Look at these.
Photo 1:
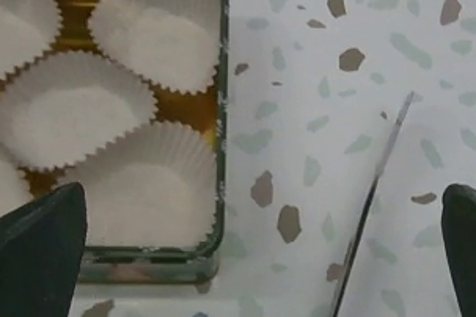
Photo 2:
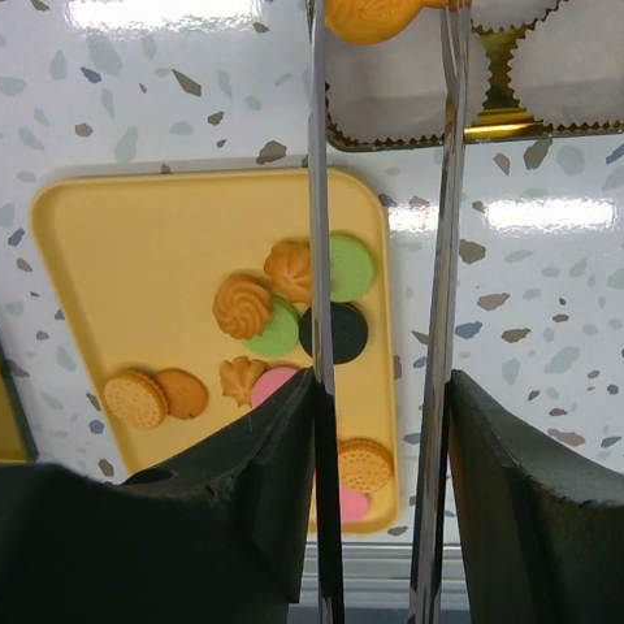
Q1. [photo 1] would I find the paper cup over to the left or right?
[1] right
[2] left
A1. [2]

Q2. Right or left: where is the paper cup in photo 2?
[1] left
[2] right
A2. [2]

